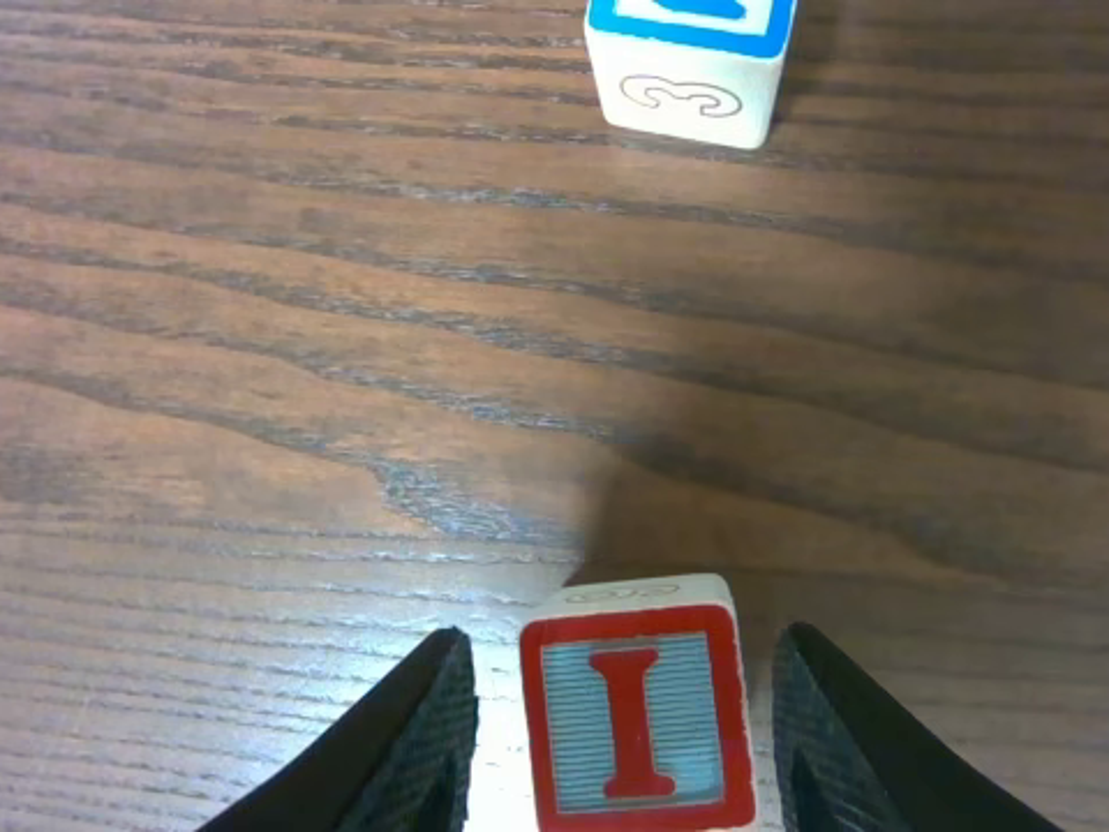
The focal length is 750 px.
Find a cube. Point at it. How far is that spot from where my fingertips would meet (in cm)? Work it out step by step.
Where the fingertips would meet: at (612, 688), depth ≈ 9.5 cm
Cube: at (629, 643), depth ≈ 9.8 cm
Forward = object depth − fingertip depth = 9.8 − 9.5 = 0.3 cm
Right of the fingertips ≈ 0.2 cm
Down from the fingertips ≈ -0.5 cm
Distance = √(forward² + right² + down²) = √(0.3² + 0.2² + (-0.5)²) = 0.6 cm
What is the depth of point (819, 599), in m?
0.127
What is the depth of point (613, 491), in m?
0.132
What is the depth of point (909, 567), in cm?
12.6
